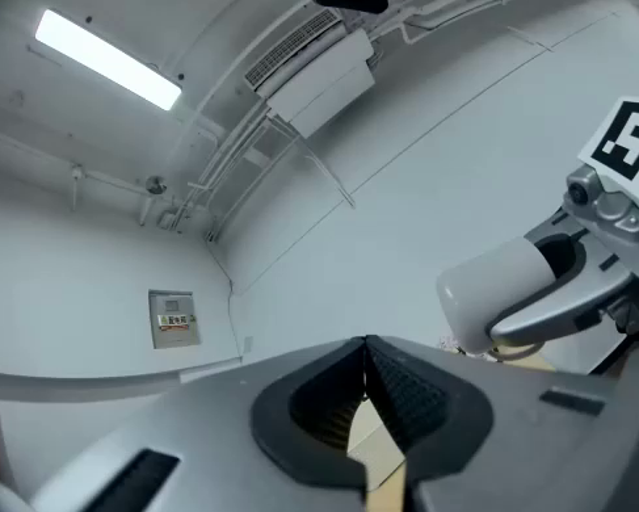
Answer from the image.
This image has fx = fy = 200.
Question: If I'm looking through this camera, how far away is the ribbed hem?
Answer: This photo doesn't show any ribbed hem.

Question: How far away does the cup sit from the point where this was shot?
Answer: 0.12 metres

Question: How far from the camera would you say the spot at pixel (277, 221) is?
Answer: 2.01 metres

